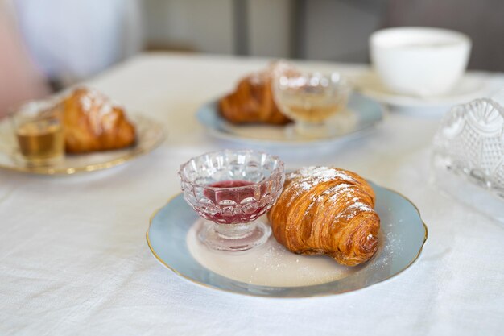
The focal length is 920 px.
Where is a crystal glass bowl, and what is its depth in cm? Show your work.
Position in the image: (232, 196)
Opposite edges: (227, 250), (237, 150)
Size in pixels = √((237 − 227)² + (250 − 150)²) = 100 px
Physical size ≈ 7.5 cm
Distance from the camera = focal length × physical size ÷ size in pixels = 920 × 7.5 ÷ 100 = 69.0 cm
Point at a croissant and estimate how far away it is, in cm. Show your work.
Position in the image: (327, 215)
Opposite edges: (278, 197), (378, 234)
Size in pixels = √((378 − 278)² + (234 − 197)²) = 107 px
Physical size ≈ 7.5 cm
Distance from the camera = focal length × physical size ÷ size in pixels = 920 × 7.5 ÷ 107 = 64.5 cm
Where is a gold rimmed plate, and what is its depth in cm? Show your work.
Position in the image: (279, 261)
Opposite edges: (156, 256), (419, 251)
Size in pixels = √((419 − 156)² + (256 − 251)²) = 263 px
Physical size ≈ 18.7 cm
Distance from the camera = focal length × physical size ÷ size in pixels = 920 × 18.7 ÷ 263 = 65.4 cm
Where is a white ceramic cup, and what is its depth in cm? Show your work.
Position in the image: (419, 59)
Opposite edges: (371, 57), (468, 60)
Size in pixels = √((468 − 371)² + (60 − 57)²) = 97 px
Physical size ≈ 10.5 cm
Distance from the camera = focal length × physical size ÷ size in pixels = 920 × 10.5 ÷ 97 = 99.6 cm
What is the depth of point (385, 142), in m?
0.91
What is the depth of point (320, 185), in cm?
65.9
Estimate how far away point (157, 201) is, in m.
0.79
